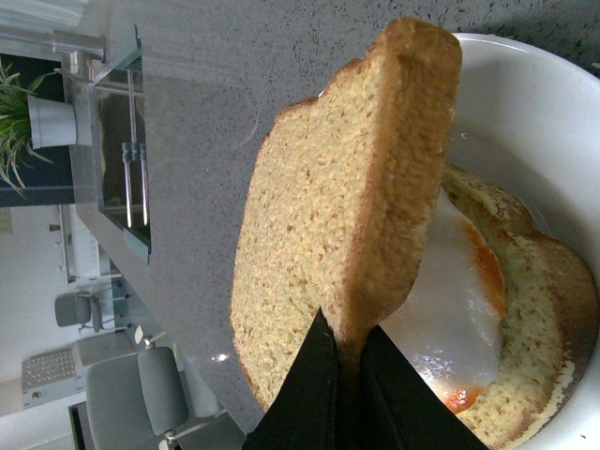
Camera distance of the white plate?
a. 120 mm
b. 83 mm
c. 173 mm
a
